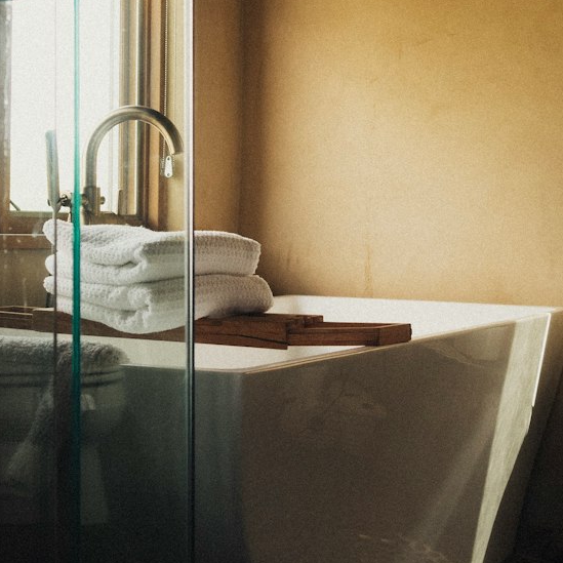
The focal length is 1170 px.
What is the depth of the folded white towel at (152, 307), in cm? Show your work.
Endpoints: (56, 304), (273, 301)
Real size ≈ 22.8 cm
Size in pixels = √((273 - 56)² + (304 - 301)²) = 217 px
Depth = focal length × real size / size in pixels = 1170 × 22.8 / 217 = 122.9 cm
